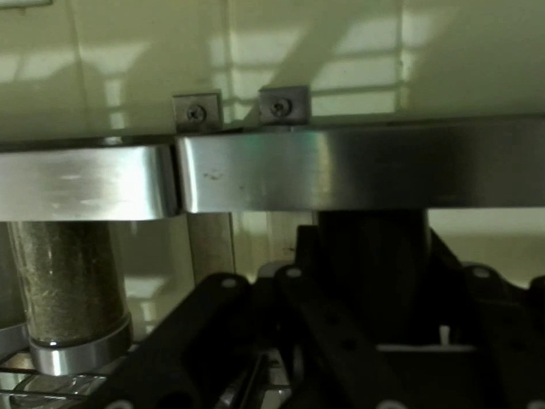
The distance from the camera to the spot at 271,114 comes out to twenty-one centimetres.
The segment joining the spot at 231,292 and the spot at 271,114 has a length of twelve centimetres.
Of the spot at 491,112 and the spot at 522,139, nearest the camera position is the spot at 522,139.
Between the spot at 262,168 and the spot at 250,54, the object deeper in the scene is the spot at 250,54.
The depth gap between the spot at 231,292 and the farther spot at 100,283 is eight centimetres.
